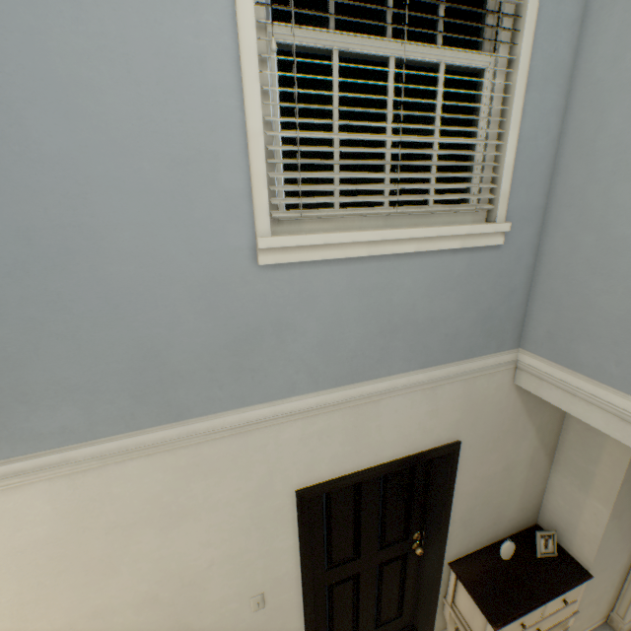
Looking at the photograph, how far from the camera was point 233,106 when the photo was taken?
3.69 feet

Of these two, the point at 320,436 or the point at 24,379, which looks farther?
the point at 320,436

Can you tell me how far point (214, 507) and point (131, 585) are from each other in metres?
0.56

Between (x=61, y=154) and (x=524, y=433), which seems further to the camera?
(x=524, y=433)

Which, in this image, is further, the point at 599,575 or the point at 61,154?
the point at 599,575

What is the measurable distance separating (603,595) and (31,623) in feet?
13.3

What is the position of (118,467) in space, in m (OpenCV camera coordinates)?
(-0.86, 0.67, 1.38)

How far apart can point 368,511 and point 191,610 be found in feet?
3.92

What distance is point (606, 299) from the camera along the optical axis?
153 centimetres

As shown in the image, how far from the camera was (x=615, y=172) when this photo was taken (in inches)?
56.3

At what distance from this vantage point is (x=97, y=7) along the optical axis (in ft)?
3.08

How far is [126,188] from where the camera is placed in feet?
3.59

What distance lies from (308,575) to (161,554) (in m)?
0.92

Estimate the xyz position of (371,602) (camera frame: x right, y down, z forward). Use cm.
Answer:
(46, 235, 258)

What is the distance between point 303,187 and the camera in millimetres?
1307

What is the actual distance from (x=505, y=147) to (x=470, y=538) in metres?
2.78

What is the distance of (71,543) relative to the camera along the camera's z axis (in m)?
1.42

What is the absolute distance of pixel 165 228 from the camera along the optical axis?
1.17 m

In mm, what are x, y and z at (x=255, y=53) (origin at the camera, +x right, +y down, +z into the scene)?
(-206, -903, 1089)

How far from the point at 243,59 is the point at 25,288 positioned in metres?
1.09

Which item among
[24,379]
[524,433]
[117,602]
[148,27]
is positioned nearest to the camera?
[148,27]

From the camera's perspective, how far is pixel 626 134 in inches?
54.2

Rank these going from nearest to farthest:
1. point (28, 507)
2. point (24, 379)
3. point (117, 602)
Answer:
point (24, 379), point (28, 507), point (117, 602)
